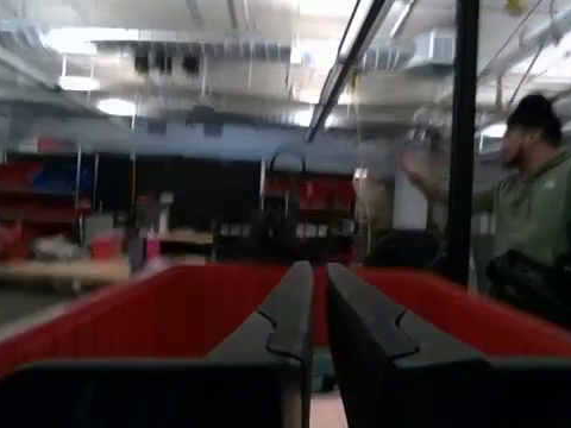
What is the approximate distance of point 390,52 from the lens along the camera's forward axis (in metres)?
2.879

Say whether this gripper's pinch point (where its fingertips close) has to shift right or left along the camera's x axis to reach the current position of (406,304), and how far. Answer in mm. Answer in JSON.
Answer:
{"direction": "right", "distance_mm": 175}

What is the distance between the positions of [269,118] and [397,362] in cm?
416.3

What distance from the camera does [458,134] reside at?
725 mm

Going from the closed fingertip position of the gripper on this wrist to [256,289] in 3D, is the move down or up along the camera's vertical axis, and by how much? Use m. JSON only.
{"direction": "down", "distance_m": 0.105}

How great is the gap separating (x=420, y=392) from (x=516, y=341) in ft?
1.167

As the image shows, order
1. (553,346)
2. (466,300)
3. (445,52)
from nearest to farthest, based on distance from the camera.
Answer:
(553,346), (466,300), (445,52)

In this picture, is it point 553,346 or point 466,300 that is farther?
point 466,300

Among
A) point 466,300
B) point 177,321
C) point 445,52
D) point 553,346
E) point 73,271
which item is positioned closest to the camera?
point 553,346

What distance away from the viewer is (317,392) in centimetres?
52.4

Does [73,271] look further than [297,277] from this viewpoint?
Yes

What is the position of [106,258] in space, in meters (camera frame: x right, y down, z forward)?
(-1.104, 0.275, 2.355)

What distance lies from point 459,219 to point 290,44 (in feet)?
9.066

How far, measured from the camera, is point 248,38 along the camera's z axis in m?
3.123

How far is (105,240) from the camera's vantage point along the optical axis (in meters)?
2.366

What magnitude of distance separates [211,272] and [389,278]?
0.291 meters

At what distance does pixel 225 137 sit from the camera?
13.423ft

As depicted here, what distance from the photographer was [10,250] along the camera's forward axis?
90.48 inches

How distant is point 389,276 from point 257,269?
21.5 centimetres

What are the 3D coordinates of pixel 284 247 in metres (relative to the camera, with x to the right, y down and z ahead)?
(-0.001, 0.056, 0.632)

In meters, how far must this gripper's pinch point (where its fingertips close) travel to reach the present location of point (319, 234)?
0.536

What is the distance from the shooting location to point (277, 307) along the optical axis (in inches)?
2.98

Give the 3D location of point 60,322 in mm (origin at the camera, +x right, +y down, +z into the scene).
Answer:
(-188, 91, 317)

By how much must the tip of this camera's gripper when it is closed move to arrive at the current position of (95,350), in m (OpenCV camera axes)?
(-0.197, 0.114, 0.265)

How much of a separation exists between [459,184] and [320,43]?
270.9 cm

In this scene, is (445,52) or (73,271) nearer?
(73,271)

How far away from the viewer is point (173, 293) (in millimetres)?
624
